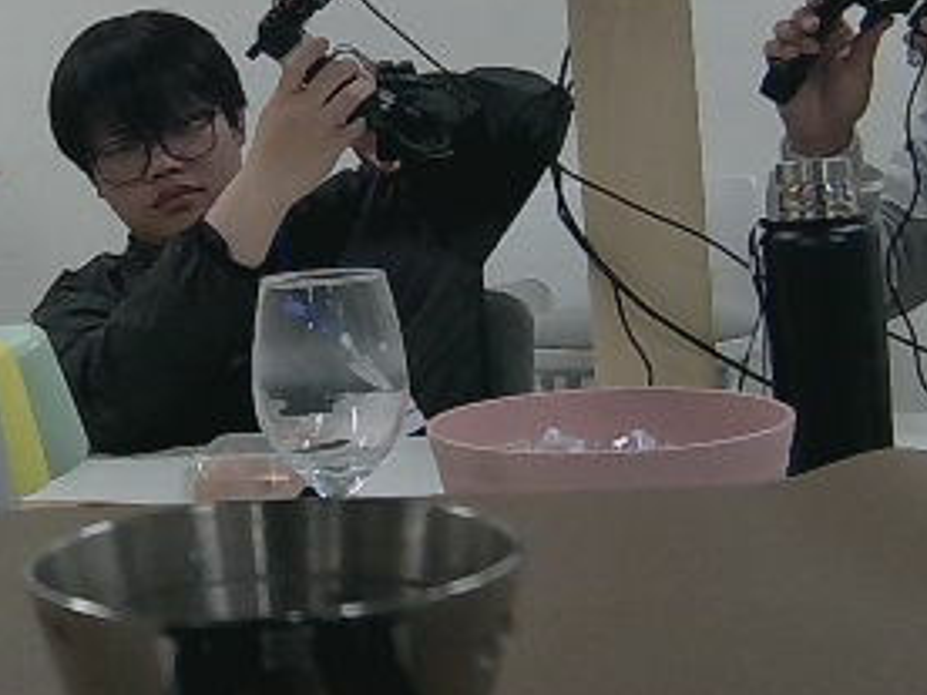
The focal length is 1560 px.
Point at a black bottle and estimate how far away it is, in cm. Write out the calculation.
Pixel: (824, 293)
Edge pixels: (768, 318), (885, 304)
Span in the image = √((885 - 768)² + (318 - 304)²) = 118 px
Actual span ≈ 7.0 cm
Distance = focal length · actual span / span in the image = 1560 · 7.0 / 118 = 92.5 cm
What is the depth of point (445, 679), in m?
0.134
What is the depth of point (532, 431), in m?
0.930
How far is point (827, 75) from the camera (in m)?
1.276
